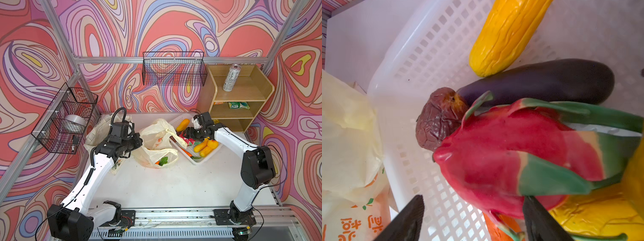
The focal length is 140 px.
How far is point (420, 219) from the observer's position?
0.085m

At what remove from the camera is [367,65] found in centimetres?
35.5

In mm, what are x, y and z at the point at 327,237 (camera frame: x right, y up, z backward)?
(-216, -153, -182)

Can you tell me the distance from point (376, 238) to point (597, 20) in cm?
25.9

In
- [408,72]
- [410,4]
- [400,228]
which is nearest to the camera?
[400,228]

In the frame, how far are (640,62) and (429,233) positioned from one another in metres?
0.282

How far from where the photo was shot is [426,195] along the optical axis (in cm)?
17.2

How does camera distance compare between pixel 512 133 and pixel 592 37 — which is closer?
pixel 512 133

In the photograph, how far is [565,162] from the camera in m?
0.090

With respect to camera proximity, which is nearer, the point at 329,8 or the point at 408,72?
the point at 408,72

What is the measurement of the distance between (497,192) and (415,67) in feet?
0.574

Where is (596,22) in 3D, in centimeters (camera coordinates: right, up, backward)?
(12.8, 10.5, -17.2)

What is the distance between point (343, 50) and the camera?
40.8 centimetres

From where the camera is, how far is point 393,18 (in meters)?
0.317

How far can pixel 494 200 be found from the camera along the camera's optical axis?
3.60 inches

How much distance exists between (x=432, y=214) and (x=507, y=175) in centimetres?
13.0

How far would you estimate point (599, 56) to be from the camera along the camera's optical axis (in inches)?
6.71

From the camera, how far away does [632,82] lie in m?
0.160

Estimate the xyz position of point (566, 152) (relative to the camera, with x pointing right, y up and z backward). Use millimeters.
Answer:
(51, -19, -92)

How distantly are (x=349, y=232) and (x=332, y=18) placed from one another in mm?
614

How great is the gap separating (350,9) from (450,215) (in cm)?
59.6

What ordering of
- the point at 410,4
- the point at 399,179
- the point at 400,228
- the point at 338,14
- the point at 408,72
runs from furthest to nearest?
the point at 338,14, the point at 410,4, the point at 408,72, the point at 399,179, the point at 400,228
